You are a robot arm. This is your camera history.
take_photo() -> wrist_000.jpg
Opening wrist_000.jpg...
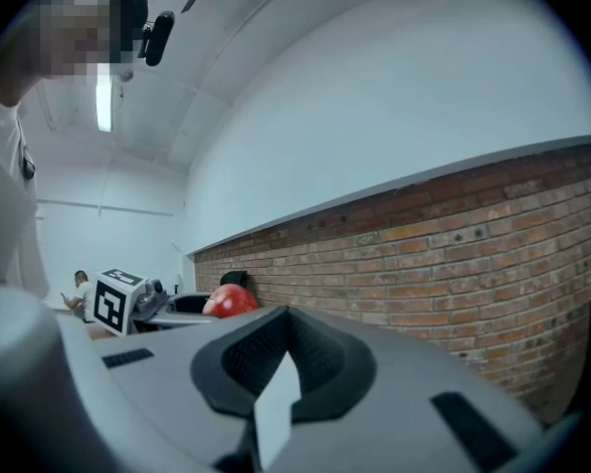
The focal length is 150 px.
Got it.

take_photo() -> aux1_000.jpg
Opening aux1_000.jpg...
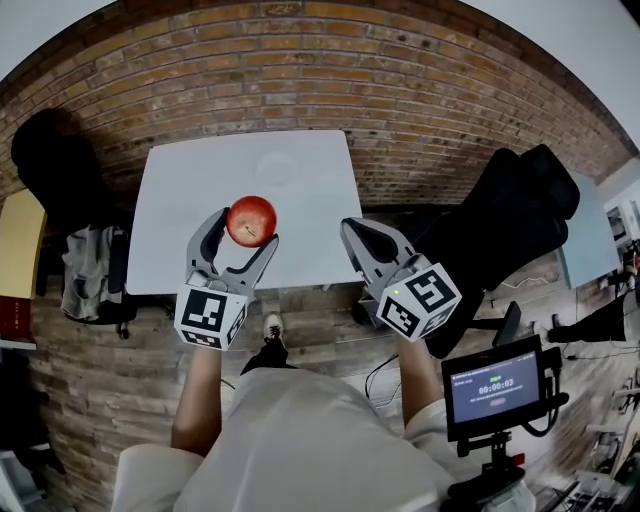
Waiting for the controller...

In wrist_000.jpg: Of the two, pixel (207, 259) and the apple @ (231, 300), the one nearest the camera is the apple @ (231, 300).
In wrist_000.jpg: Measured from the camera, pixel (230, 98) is 1333 mm away.
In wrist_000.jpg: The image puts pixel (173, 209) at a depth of 2154 mm.
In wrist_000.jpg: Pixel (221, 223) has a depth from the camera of 1201 mm.
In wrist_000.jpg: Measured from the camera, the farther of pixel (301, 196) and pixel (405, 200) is pixel (301, 196).
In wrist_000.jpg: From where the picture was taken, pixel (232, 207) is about 1089 mm away.
